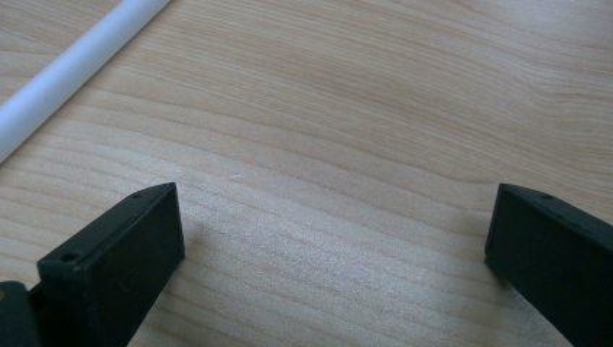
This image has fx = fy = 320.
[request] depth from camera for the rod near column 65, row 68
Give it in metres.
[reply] 0.122 m
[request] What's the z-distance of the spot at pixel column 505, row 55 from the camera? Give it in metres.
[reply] 0.132 m
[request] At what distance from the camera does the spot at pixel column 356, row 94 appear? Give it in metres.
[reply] 0.124 m
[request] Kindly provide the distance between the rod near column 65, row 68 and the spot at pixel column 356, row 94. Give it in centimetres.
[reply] 11.4 cm
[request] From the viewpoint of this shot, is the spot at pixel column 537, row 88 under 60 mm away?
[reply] no
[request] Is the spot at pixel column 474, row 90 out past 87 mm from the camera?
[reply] yes
